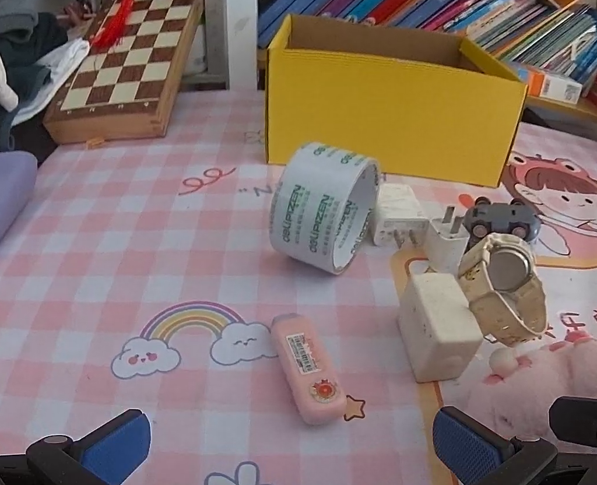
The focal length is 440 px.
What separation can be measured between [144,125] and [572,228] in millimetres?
465

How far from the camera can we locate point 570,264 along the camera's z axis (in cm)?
33.5

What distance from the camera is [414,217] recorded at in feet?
1.05

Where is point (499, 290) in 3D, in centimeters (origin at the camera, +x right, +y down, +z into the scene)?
(14.6, 3.1, 29.2)

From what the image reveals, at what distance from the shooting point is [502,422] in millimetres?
172

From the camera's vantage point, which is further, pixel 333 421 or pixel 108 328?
pixel 108 328

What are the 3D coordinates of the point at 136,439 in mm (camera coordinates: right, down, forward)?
(-51, 60, 119)

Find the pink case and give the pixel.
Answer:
(308, 368)

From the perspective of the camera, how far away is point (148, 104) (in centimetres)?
43.7

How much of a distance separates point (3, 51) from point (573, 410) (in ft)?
2.08

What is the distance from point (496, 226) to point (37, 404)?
1.091 feet

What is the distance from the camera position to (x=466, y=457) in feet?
0.35

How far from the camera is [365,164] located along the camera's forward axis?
267mm

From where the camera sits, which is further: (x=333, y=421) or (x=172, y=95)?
(x=172, y=95)

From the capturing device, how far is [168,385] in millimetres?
230

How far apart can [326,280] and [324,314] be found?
0.103 ft

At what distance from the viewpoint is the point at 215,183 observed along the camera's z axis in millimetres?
396

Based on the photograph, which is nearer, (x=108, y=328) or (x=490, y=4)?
(x=108, y=328)
